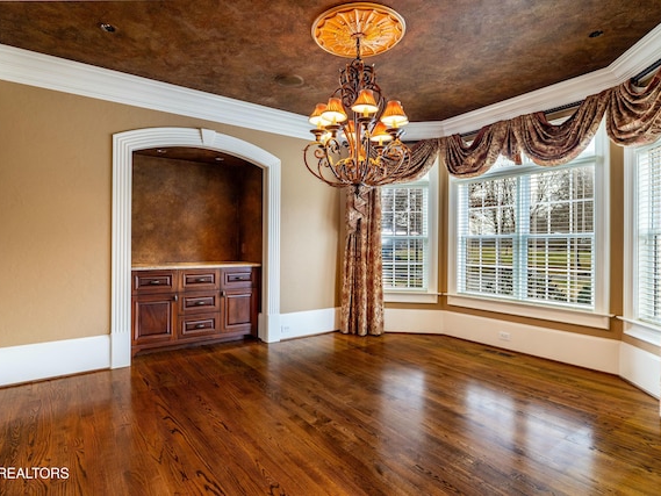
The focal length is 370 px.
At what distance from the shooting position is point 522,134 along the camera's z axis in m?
4.10

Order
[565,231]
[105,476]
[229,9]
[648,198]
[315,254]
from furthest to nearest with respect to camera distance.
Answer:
[315,254] > [565,231] > [648,198] > [229,9] > [105,476]

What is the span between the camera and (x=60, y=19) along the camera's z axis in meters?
2.80

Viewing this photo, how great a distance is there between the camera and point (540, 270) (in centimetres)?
426

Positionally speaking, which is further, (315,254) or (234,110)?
(315,254)

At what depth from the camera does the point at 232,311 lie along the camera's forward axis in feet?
16.0

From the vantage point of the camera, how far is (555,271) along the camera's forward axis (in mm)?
4124

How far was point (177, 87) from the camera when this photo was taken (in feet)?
13.2

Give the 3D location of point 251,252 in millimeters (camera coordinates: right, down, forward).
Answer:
(-1145, 68, 5451)

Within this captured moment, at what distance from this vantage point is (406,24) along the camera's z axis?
109 inches

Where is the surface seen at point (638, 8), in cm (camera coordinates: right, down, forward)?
(213, -166, 256)

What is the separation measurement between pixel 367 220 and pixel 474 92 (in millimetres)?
2059

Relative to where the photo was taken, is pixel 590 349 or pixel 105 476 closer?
pixel 105 476

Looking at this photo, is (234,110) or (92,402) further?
(234,110)

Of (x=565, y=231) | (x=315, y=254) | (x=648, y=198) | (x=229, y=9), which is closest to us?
(x=229, y=9)

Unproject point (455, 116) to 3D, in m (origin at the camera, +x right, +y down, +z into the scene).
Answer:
(1.64, -1.71, 4.85)

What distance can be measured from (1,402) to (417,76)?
4569 millimetres

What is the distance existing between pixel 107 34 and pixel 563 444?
175 inches

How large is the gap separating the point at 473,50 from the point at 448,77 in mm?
539

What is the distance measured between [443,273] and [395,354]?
1496 mm

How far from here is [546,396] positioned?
3.12 meters

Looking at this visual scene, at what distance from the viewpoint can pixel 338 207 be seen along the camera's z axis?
5.46m

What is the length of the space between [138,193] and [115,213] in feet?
5.22
